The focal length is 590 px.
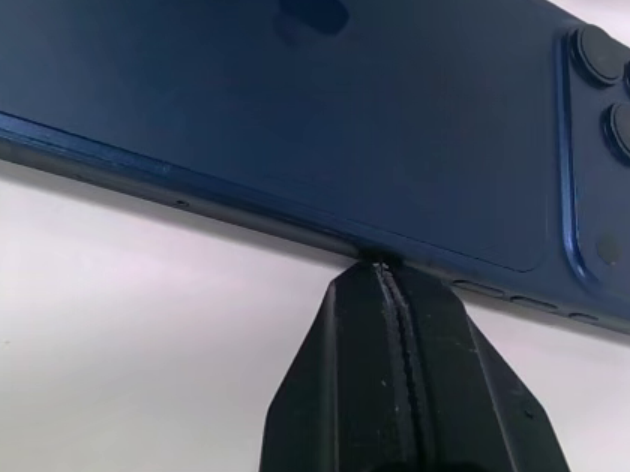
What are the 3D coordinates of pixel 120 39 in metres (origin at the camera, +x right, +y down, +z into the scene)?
(-0.029, -0.029, 0.088)

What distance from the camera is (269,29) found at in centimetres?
9.8

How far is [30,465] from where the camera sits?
8.0cm

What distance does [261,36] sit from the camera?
0.10 meters

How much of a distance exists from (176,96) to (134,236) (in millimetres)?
22

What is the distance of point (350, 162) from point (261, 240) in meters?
0.02

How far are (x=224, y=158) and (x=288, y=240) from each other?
1.8 centimetres

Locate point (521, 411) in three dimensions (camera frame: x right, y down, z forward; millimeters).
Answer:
(22, 19, 63)

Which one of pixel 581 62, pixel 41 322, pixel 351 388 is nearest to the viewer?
pixel 351 388

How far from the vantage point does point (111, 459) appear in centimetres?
8.3

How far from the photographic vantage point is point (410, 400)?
61mm

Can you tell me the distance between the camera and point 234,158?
0.295 feet

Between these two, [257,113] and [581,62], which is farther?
[581,62]

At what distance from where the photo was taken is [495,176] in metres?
0.11

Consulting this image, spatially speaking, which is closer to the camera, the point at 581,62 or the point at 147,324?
the point at 147,324

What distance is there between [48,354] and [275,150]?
0.04 m

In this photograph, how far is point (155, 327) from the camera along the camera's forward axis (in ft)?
0.29

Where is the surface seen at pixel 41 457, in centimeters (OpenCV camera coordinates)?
(-3.7, 3.0, 8.1)

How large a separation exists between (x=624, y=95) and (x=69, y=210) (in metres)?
0.12

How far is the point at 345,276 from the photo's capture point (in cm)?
8.9

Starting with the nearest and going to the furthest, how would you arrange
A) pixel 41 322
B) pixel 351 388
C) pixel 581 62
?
pixel 351 388, pixel 41 322, pixel 581 62

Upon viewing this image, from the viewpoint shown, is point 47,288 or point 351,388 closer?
point 351,388
